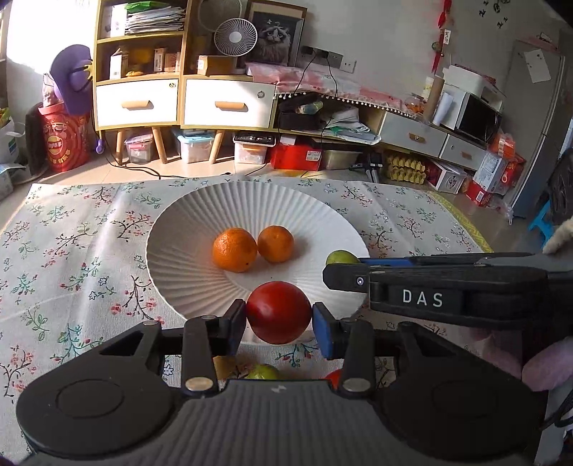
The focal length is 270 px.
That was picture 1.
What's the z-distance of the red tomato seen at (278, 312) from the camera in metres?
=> 0.135 metres
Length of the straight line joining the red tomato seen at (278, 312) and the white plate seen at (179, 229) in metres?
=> 0.152 metres
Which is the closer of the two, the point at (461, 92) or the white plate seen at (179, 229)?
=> The white plate seen at (179, 229)
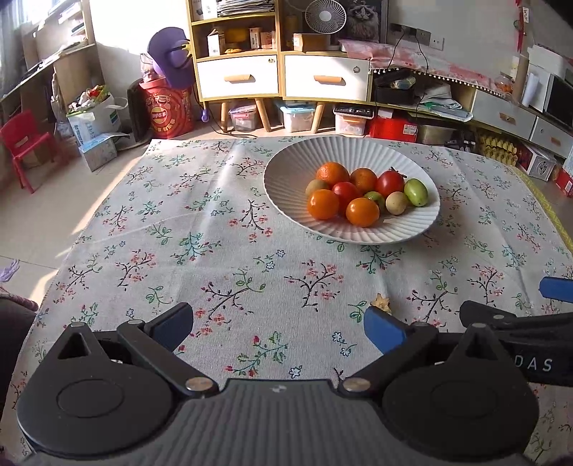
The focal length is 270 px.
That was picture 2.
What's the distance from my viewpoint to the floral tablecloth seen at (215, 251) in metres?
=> 0.274 metres
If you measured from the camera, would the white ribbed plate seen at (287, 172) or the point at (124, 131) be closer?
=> The white ribbed plate seen at (287, 172)
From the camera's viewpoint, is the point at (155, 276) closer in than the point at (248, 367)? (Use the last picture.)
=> No
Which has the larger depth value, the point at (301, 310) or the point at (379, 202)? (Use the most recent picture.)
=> The point at (379, 202)
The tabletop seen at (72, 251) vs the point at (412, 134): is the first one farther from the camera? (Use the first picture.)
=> No
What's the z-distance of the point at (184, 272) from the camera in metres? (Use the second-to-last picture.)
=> 0.214 metres
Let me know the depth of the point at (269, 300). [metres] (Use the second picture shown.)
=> 0.235 metres
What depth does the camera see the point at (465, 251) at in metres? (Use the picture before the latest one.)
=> 0.351 metres
